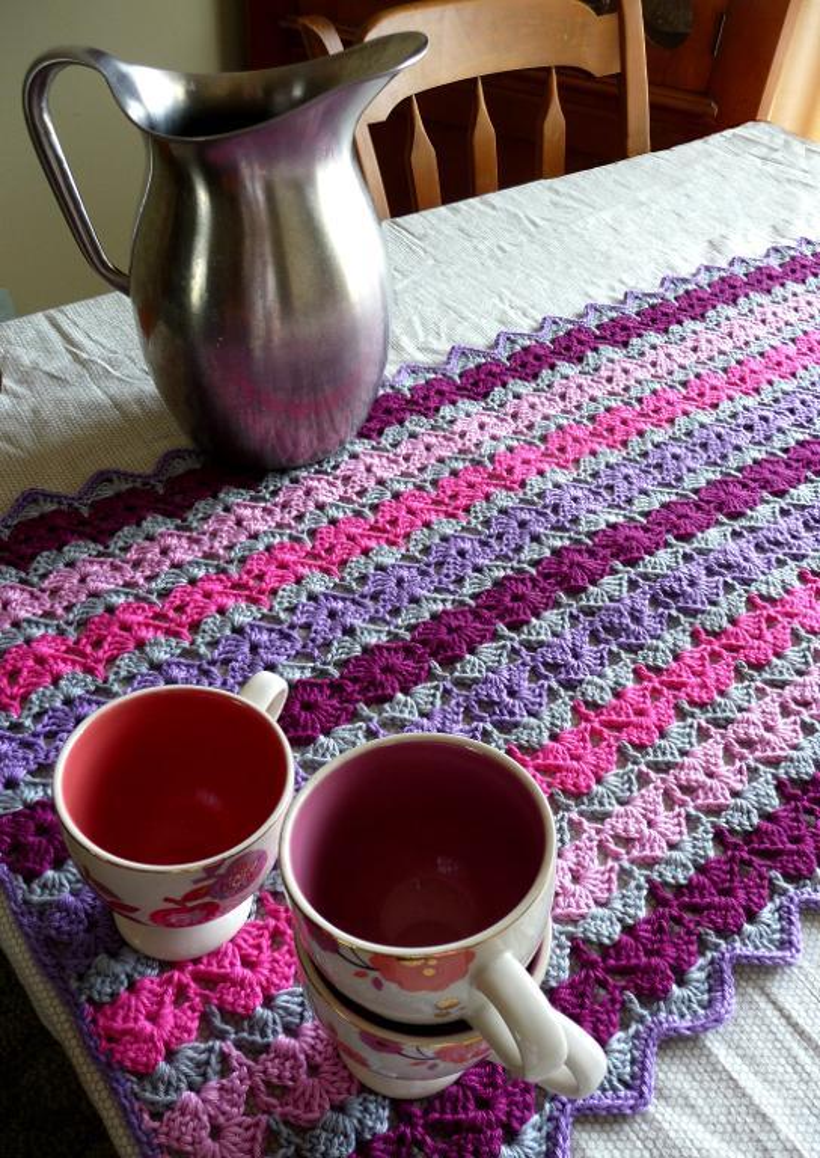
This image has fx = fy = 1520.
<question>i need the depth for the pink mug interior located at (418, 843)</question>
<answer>59.9cm</answer>
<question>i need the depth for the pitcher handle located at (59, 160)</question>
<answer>75.6cm</answer>
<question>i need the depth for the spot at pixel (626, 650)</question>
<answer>72.4cm</answer>
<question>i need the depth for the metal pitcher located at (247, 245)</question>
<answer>73.2cm</answer>
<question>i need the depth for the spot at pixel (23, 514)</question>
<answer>79.0cm</answer>
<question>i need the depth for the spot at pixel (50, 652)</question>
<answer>70.7cm</answer>
